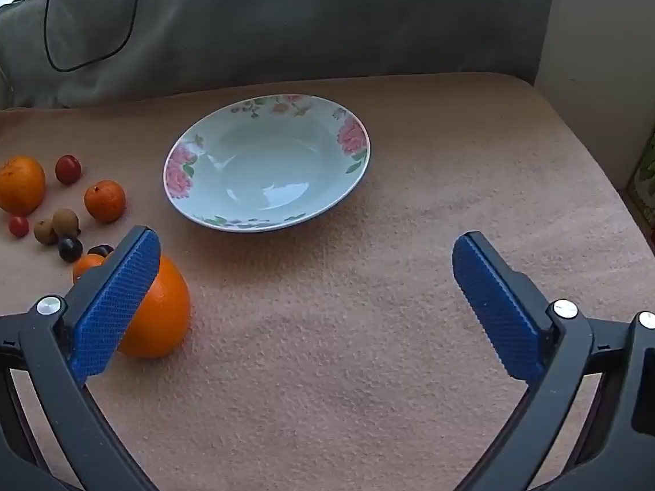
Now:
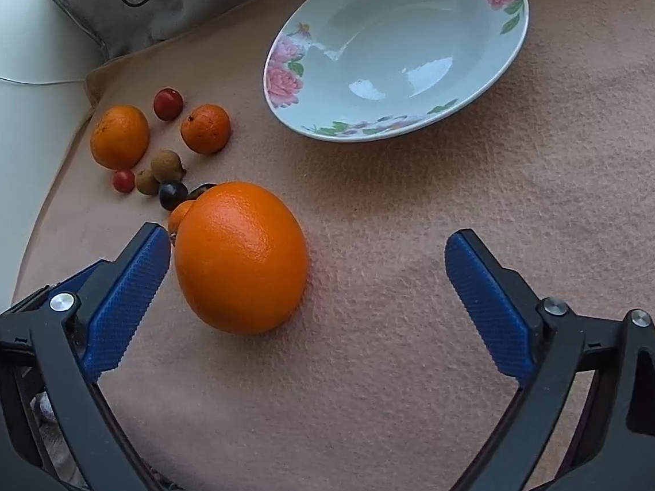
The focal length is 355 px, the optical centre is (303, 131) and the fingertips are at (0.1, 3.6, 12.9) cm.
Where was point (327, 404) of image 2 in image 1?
[206, 414]
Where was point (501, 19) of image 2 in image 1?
[349, 162]
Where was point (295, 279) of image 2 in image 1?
[182, 321]
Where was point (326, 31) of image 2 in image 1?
[215, 145]
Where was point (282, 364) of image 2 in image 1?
[168, 385]
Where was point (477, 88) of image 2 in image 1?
[322, 207]
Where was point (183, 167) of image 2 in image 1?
[79, 227]
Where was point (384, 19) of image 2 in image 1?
[261, 146]
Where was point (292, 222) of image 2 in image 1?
[182, 280]
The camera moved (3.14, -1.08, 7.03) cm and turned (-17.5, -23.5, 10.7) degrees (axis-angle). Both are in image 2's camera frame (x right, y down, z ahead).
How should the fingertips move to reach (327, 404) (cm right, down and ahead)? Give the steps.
Same point in image 1: (206, 414)
Lens distortion: too large to triangulate
Depth: about 12.0 cm
Right of the camera: about 1.0 cm
Down from the camera: about 11.9 cm
Offset = (right, down, depth) - fingertips = (1.0, 11.9, 12.0) - (0.1, 3.6, 12.9) = (0.9, 8.3, -0.9) cm
Would the fingertips close on that exact spot? no
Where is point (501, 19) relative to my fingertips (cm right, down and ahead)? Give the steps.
Same point in image 1: (349, 162)
Lens distortion: too large to triangulate
Depth: about 16.9 cm
Right of the camera: about 11.1 cm
Down from the camera: about -6.3 cm
Offset = (right, down, depth) - fingertips = (11.1, -6.3, 16.9) - (0.1, 3.6, 12.9) = (11.0, -9.9, 4.0) cm
Would the fingertips close on that exact spot? no
